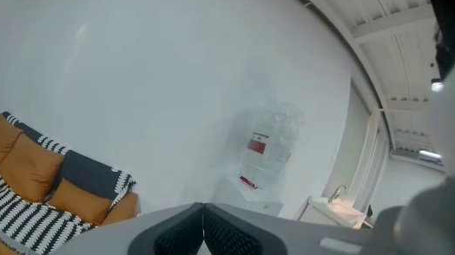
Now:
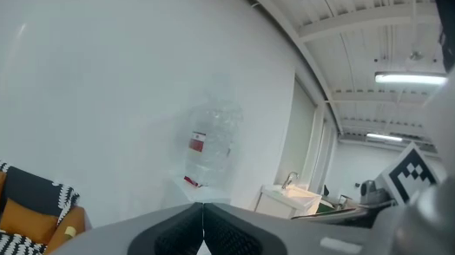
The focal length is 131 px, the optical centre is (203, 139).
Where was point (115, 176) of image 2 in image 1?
[173, 168]
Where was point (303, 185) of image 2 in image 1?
[349, 201]
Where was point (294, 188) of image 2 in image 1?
[340, 203]
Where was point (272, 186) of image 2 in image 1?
[319, 198]
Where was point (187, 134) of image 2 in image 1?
[247, 135]
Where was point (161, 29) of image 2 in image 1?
[223, 31]
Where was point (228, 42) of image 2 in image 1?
[286, 43]
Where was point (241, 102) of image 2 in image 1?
[299, 106]
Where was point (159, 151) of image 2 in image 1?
[217, 149]
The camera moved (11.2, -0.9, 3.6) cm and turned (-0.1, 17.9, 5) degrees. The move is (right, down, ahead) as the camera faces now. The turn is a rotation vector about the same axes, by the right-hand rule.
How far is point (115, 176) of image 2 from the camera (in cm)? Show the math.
Same point in image 1: (173, 168)
Lens distortion: too large to triangulate
Depth by eye ≈ 68.4 cm
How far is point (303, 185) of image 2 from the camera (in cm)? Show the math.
Same point in image 1: (349, 201)
Lens distortion: too large to triangulate
Depth by eye ≈ 246.0 cm
